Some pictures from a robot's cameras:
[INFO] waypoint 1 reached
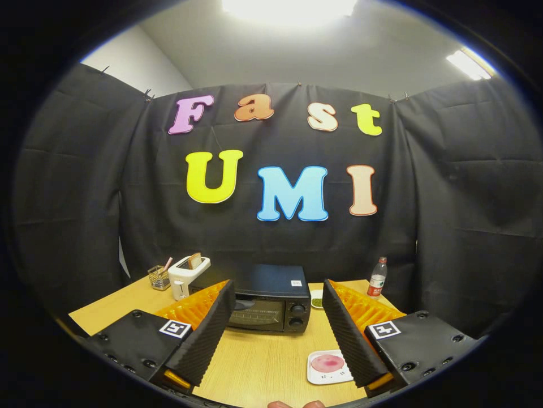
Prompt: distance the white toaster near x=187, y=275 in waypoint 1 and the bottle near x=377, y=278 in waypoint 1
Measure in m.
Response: 0.703 m

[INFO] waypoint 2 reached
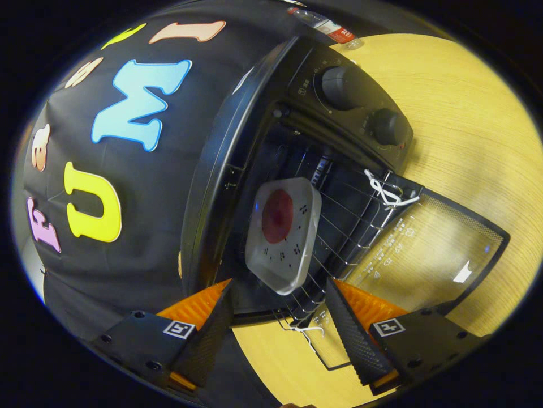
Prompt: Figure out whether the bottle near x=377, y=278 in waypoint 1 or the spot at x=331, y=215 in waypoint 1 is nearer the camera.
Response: The bottle near x=377, y=278 in waypoint 1

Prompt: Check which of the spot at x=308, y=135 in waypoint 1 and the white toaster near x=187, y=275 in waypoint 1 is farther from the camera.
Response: The spot at x=308, y=135 in waypoint 1

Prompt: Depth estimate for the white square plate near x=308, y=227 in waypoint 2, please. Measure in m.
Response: 0.186 m

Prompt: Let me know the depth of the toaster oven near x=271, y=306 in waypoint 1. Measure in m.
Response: 0.408 m

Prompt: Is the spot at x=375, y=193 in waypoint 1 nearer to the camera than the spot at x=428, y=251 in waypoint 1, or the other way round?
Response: The spot at x=428, y=251 in waypoint 1

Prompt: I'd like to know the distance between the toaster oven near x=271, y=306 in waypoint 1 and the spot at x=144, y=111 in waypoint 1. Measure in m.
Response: 1.426 m

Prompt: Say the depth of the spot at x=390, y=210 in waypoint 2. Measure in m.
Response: 0.144 m

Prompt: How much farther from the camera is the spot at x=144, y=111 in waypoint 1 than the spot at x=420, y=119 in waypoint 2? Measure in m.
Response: 0.712 m

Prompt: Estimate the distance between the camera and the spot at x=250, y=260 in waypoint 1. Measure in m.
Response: 0.905 m

